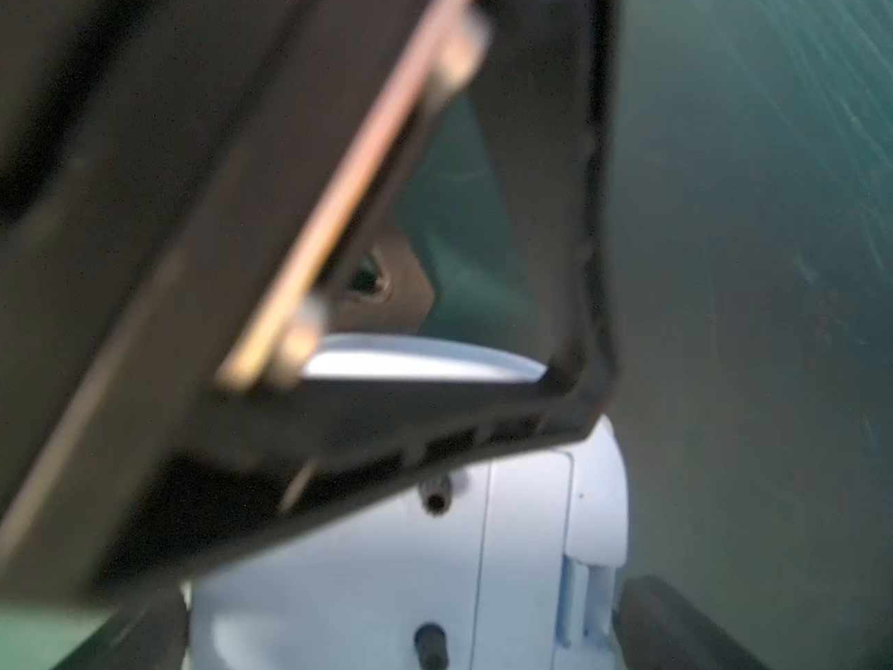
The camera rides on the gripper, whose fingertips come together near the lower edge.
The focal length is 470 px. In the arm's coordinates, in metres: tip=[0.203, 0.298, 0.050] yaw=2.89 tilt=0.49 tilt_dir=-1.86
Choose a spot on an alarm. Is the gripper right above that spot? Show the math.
Alarm: pixel (377, 642)
Going straight down, the gripper lands at: (420, 618)
Gap right in the image ≈ -0.008 m
Gap up in the image ≈ -0.004 m
Image right, in the arm's axes = (cos(yaw), sin(yaw)) = (cos(2.89), sin(2.89)) = (-0.969, 0.249)
Image up, in the arm's axes = (-sin(yaw), cos(yaw)) = (-0.249, -0.969)
Move = gap right × image right + gap up × image up = -0.008 × (-0.969, 0.249) + (-0.004) × (-0.249, -0.969) = (0.009, 0.002) m
Goal = tip + move = (0.203, 0.298) + (0.009, 0.002) = (0.212, 0.300) m
Distance to move = √(0.009² + 0.002²) = 0.009 m
Lined up (within 0.02 m)? 0.009 < 0.02, so yes
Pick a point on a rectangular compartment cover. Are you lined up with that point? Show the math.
Rectangular compartment cover: pixel (518, 607)
Going straight down, the gripper lands at: (420, 618)
Gap right in the image ≈ 0.020 m
Gap up in the image ≈ 0.002 m
Image right, in the arm's axes = (cos(yaw), sin(yaw)) = (cos(2.89), sin(2.89)) = (-0.969, 0.249)
Image up, in the arm's axes = (-sin(yaw), cos(yaw)) = (-0.249, -0.969)
Move = gap right × image right + gap up × image up = 0.020 × (-0.969, 0.249) + 0.002 × (-0.249, -0.969) = (-0.020, 0.003) m
Goal = tip + move = (0.203, 0.298) + (-0.020, 0.003) = (0.183, 0.301) m
Distance to move = √((-0.020)² + 0.003²) = 0.02022 m
Lined up (within 0.02 m)? 0.02022 ≥ 0.02, so no
